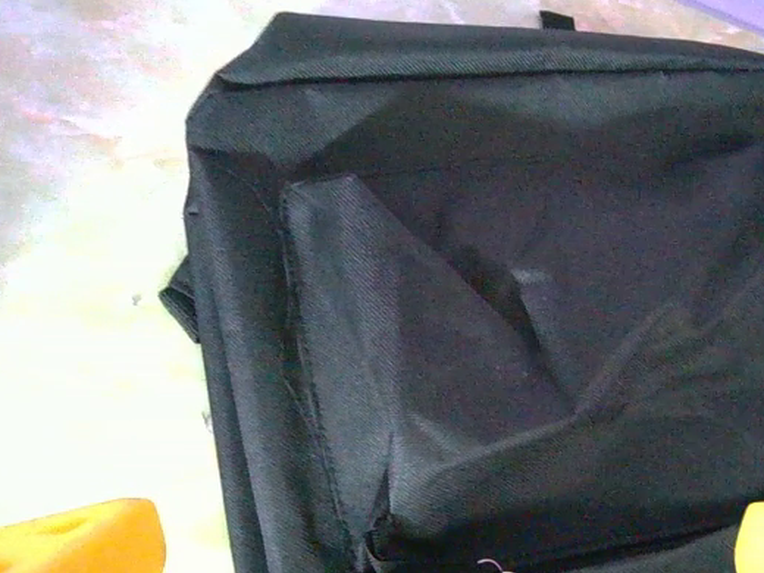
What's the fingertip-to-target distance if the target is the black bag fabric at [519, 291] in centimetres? 13.3
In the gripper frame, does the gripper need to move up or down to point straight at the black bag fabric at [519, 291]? down
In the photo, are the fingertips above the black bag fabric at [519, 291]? no
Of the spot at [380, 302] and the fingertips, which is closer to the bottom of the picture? the fingertips
